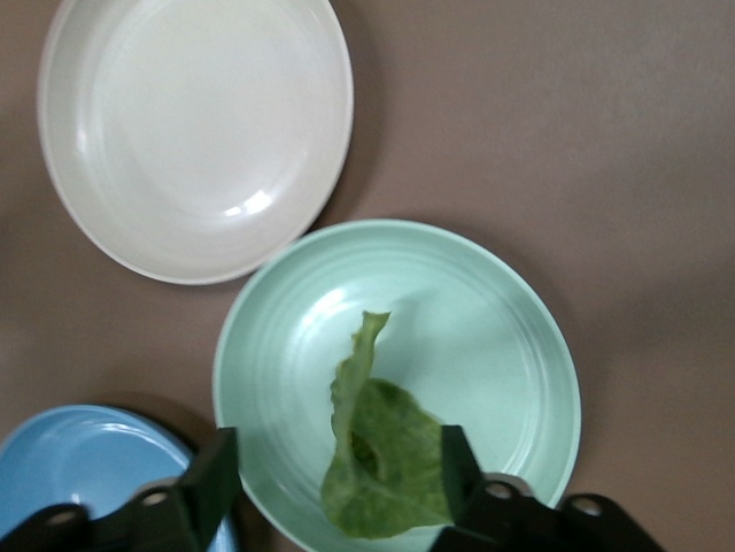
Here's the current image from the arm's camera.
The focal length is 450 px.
Q: please estimate depth for the lettuce at x=379, y=460
Answer in cm.
A: 21.6 centimetres.
Q: Camera-to-spot at pixel x=227, y=360 range? Answer in cm.
A: 24.9 centimetres.
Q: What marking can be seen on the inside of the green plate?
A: Faint concentric rings
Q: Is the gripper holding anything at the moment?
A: It isn't clearly holding anything, though a green leaf lies between its open fingers and may be touching one of them.
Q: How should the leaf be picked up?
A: Pinch it gently so that it doesn't tear or get crushed.
Q: depth of the mint-green plate at x=505, y=334
Answer in cm.
A: 22.6 centimetres.
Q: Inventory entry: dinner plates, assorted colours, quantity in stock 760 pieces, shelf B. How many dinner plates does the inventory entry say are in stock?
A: The entry says there are 760 pieces in stock.
Q: Along the viewing direction, how far away is the spot at pixel x=532, y=372? Answer in cm.
A: 22.4 centimetres.
